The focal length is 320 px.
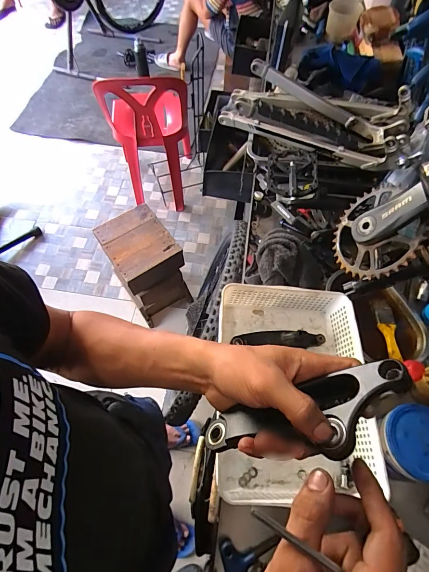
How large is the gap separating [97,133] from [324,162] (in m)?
1.847

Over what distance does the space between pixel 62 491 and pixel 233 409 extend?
0.151m

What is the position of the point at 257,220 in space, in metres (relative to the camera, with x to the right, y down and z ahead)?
(0.105, -0.161, 0.778)

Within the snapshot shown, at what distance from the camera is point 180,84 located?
1238mm

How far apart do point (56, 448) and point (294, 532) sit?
186mm

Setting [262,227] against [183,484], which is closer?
[262,227]

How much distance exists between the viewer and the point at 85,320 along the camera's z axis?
0.402 metres

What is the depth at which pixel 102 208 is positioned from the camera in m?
1.837

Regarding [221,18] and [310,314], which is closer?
[310,314]

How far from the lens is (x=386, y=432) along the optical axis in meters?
0.501

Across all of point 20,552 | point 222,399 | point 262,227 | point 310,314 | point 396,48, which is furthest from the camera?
point 396,48

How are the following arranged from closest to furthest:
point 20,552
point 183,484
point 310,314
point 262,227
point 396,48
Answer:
point 20,552
point 310,314
point 262,227
point 396,48
point 183,484

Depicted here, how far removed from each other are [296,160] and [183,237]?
3.578 feet

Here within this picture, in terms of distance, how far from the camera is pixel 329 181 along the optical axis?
30.65 inches

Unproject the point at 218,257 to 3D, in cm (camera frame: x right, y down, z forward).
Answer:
(1.6, -12.5, 137.2)

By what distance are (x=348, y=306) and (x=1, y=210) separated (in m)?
1.975

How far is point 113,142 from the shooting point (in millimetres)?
2073

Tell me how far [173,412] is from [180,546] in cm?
59.8

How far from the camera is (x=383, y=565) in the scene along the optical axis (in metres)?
0.208

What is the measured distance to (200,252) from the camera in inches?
68.11

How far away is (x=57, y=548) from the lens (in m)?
0.237

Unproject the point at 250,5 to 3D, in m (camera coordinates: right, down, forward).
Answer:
(0.211, -1.665, 1.824)

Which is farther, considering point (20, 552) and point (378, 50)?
point (378, 50)
